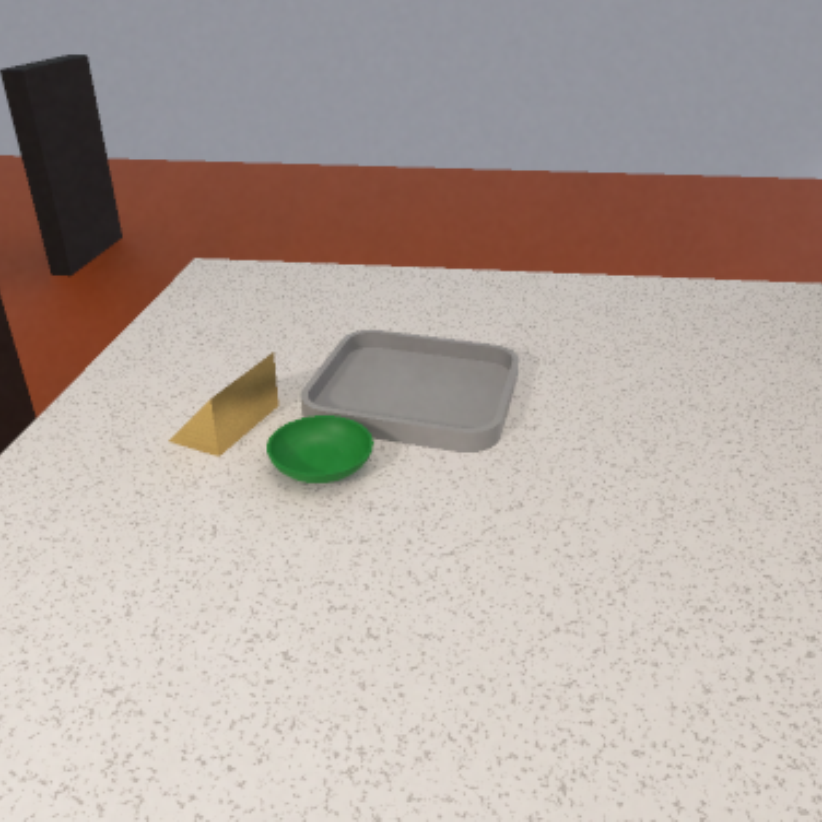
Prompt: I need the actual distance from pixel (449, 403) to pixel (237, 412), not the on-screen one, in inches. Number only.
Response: 8

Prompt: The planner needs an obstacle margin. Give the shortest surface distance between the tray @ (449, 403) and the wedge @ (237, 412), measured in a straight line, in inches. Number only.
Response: 1

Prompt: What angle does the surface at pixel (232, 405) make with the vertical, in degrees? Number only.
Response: 0

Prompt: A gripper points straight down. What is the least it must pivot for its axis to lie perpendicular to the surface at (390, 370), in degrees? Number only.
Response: 0

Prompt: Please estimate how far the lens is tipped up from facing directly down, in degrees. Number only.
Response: 58

